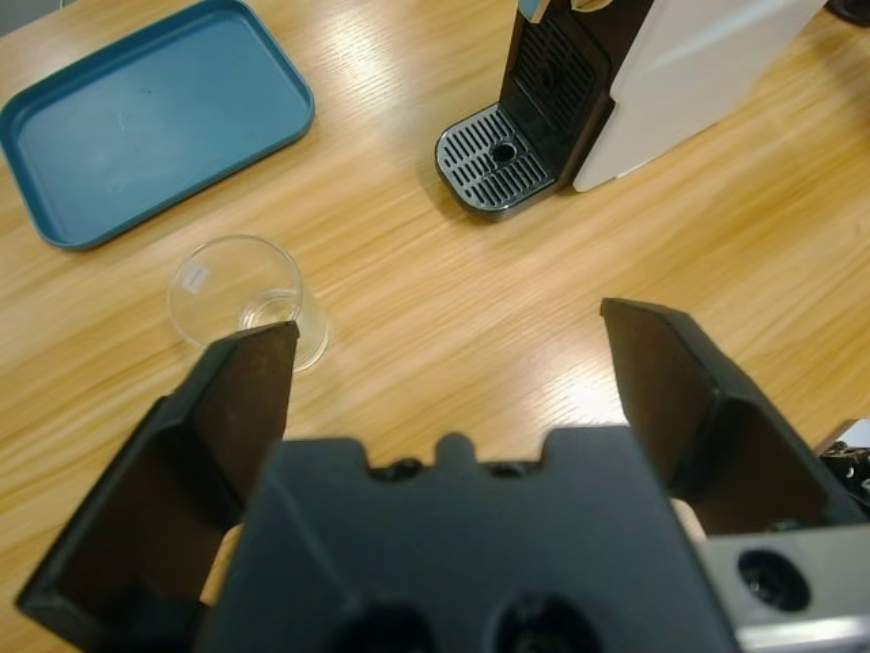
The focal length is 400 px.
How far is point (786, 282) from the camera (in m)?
0.337
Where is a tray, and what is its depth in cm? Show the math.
Pixel: (195, 95)
Endpoints: (21, 188), (280, 51)
Apparent span = √((280 − 21)² + (188 − 51)²) = 293 px
Physical span ≈ 24.1 cm
Depth = focal length × physical span / apparent span = 400 × 24.1 / 293 = 32.9 cm
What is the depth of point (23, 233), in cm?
31.0
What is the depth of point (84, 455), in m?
0.279
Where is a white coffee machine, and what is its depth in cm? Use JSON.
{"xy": [612, 80], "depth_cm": 22.7}
